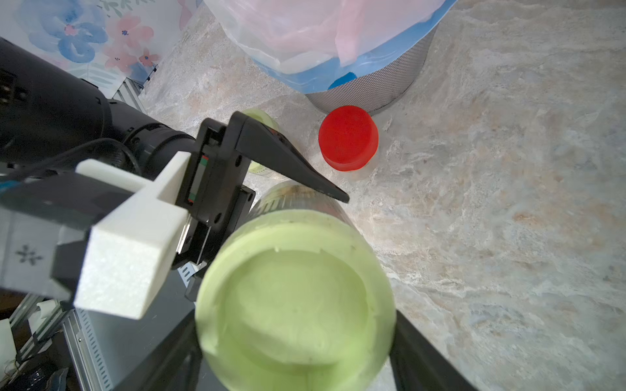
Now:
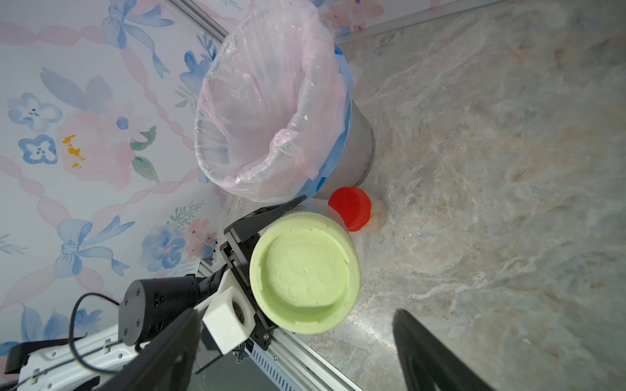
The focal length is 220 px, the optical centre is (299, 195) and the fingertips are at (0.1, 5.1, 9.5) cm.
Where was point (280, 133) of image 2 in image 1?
out of view
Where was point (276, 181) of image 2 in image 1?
[286, 17]
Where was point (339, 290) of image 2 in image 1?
[349, 348]
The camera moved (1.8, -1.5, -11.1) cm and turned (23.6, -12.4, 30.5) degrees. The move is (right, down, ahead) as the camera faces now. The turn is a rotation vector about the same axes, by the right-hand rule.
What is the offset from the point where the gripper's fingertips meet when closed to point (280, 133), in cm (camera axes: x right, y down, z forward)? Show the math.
In image 1: out of view, so can't triangulate
Estimated depth ≈ 25.7 cm
Right of the camera ≈ -2.2 cm
Down from the camera ≈ -6.8 cm
From the fingertips = (right, down, depth) − fingertips = (-2.2, -6.8, 25.7) − (0.1, 5.1, 9.5) = (-2.3, -11.9, 16.2) cm
Is that point where the fingertips would close? no
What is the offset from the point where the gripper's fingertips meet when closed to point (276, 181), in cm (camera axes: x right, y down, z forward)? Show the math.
In image 1: (286, 17)
Lens distortion: small, but non-square pixels can throw off triangulation
Estimated depth ≈ 29.6 cm
Right of the camera ≈ -3.0 cm
Down from the camera ≈ -1.7 cm
From the fingertips = (right, down, depth) − fingertips = (-3.0, -1.7, 29.6) − (0.1, 5.1, 9.5) = (-3.1, -6.8, 20.1) cm
Is that point where the fingertips would close? no
